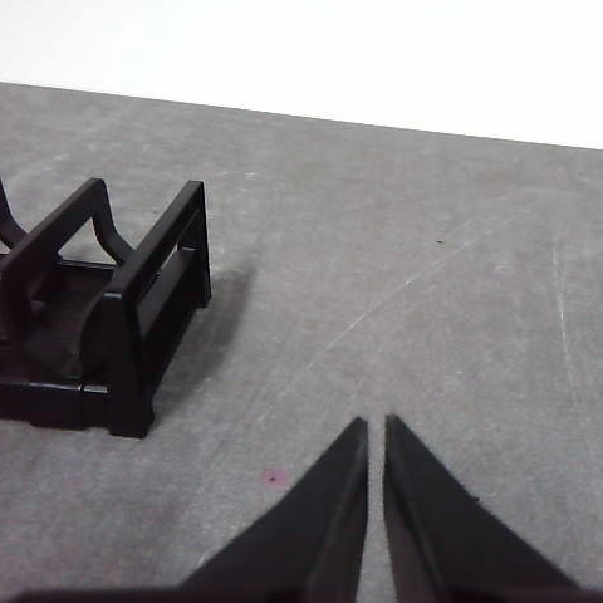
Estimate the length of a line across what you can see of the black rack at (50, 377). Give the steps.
True size ~ 12.9 cm
Edge pixels: (73, 427), (90, 179)
Apparent size = sqrt((90 - 73)**2 + (427 - 179)**2) = 249 px
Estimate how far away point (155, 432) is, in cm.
26.4
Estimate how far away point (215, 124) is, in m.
0.630
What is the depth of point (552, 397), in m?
0.315
